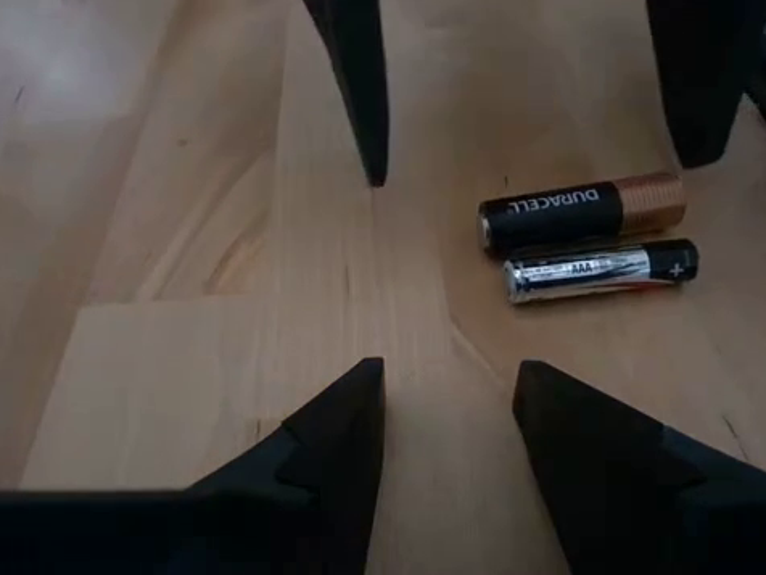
Operator: Which side of the gripper, from the camera's view, would a correct description put the copper-ended battery at x=633, y=205 on, left or right? Answer in JSON.
Robot: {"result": "right"}
Operator: Should a hand pushing the silvery battery at x=658, y=263 toward the gripper rest on its left side, camera's view? Answer in JSON.
Robot: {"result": "no"}
